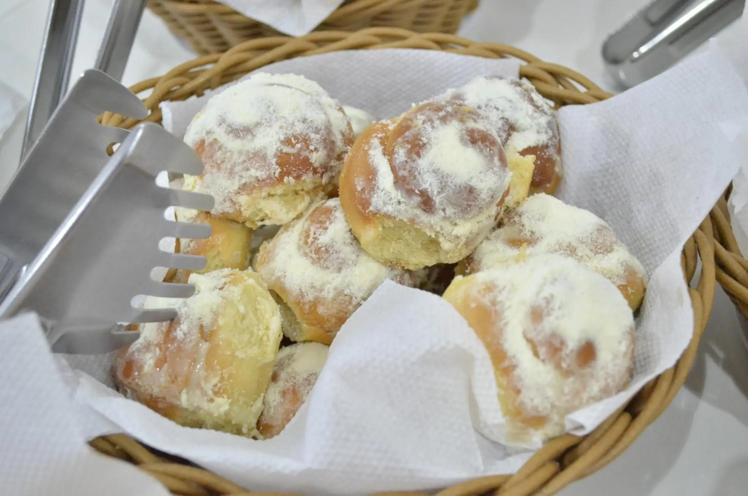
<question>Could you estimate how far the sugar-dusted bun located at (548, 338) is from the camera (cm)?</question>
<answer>34.0 cm</answer>
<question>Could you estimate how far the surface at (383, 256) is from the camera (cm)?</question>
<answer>40.8 cm</answer>
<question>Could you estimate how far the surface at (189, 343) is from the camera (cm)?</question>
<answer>37.8 cm</answer>
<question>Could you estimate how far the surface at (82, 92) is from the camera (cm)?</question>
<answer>38.3 cm</answer>
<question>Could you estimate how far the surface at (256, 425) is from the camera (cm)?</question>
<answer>39.6 cm</answer>
